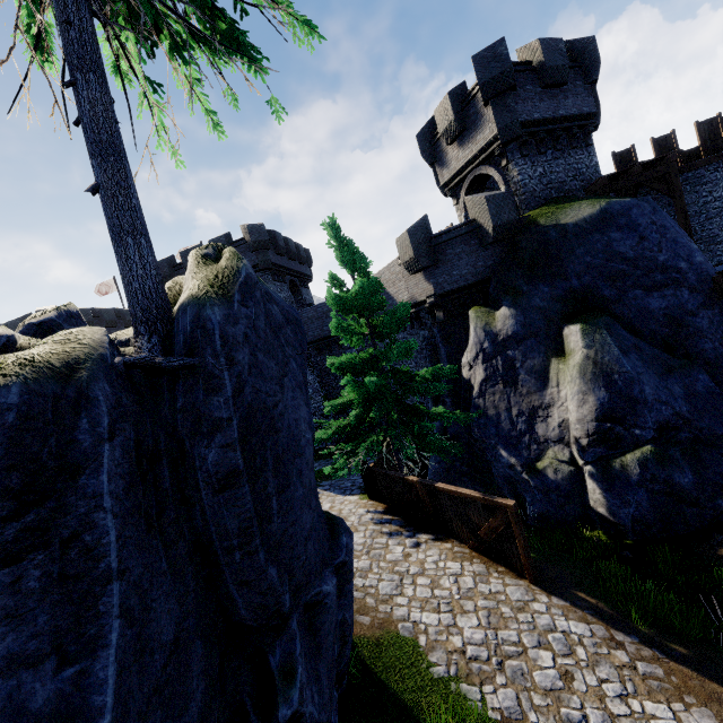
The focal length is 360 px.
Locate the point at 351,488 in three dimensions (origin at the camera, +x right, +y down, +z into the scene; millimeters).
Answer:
(-394, 5219, 14844)

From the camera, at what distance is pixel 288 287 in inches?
1189

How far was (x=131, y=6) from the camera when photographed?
4125mm

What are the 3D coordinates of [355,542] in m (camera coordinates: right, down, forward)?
(-0.18, 5.13, 10.23)

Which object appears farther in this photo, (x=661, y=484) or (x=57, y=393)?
(x=661, y=484)

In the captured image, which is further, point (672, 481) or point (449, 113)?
point (449, 113)

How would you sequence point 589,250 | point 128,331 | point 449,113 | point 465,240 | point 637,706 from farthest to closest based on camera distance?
point 449,113
point 465,240
point 589,250
point 637,706
point 128,331

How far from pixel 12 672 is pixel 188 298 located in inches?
82.1

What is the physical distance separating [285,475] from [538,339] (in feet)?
41.3

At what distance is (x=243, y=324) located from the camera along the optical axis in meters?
2.60

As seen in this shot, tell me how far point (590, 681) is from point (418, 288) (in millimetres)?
14763

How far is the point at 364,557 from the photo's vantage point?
31.3 ft

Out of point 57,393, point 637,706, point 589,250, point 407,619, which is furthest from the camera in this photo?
point 589,250

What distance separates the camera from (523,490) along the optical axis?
492 inches

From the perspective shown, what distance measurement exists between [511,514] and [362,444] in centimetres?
560

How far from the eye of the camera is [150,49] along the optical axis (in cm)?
455

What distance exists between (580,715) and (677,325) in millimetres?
11564

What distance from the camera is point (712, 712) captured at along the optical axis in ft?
18.2

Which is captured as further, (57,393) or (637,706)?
(637,706)

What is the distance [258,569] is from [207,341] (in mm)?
1579

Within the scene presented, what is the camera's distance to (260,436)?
247 centimetres

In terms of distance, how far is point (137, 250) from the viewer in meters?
2.82

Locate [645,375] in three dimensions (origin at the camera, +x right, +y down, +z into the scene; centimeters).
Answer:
(847, 42, 1078)
